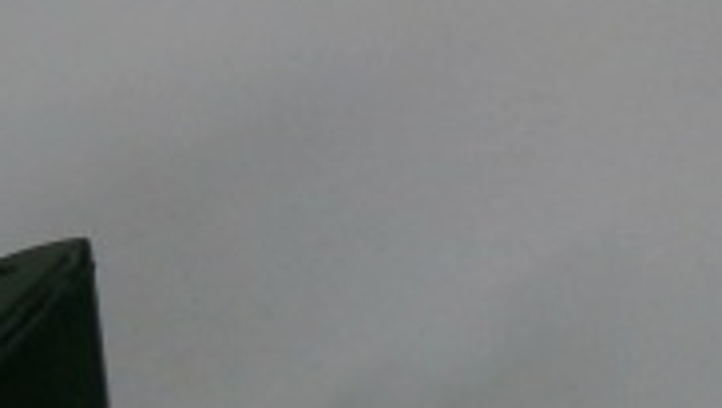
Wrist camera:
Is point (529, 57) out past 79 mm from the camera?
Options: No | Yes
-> Yes
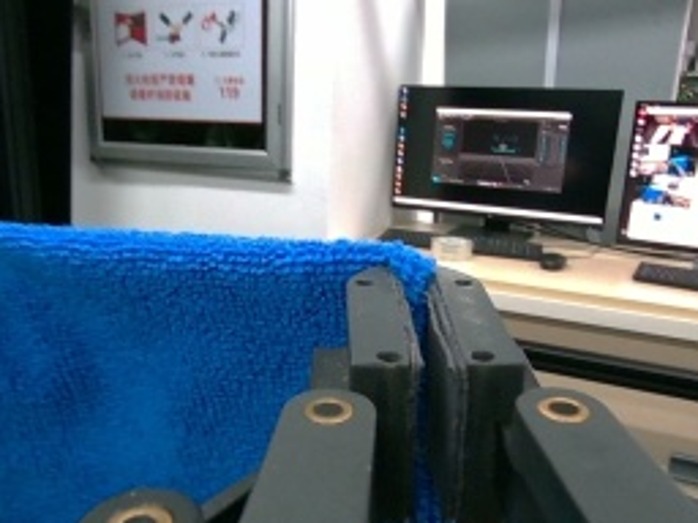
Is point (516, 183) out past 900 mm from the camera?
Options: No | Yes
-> Yes
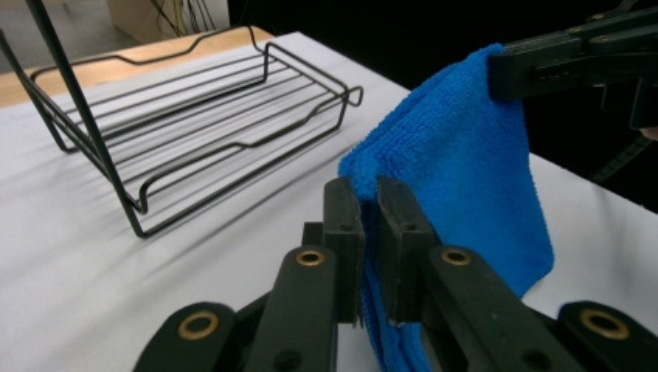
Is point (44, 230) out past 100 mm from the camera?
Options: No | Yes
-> Yes
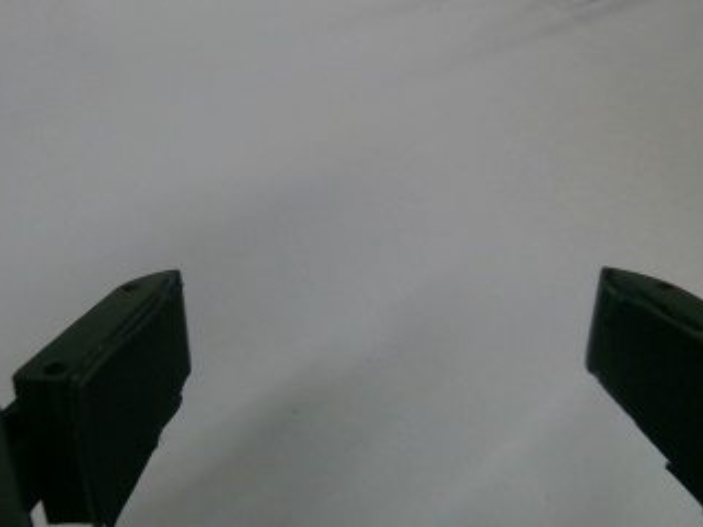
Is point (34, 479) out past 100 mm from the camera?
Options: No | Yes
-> No
